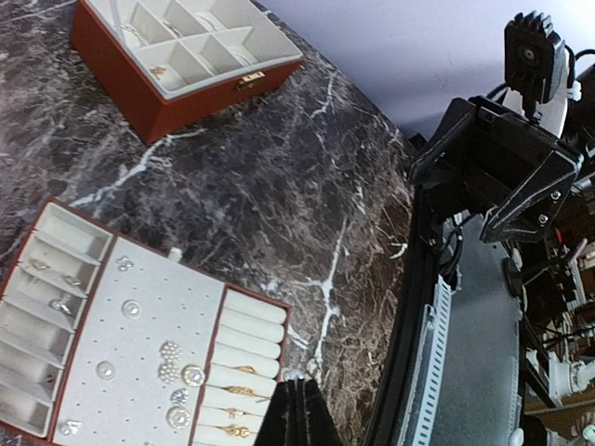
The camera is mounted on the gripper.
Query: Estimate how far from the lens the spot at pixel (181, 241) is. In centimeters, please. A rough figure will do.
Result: 26
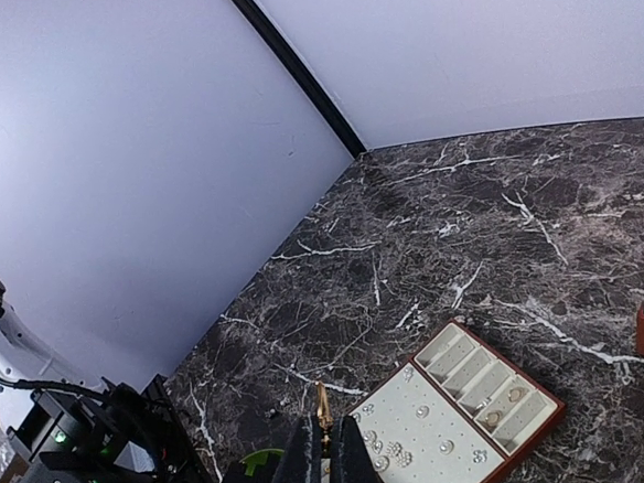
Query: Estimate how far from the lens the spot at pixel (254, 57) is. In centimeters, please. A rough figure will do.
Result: 80
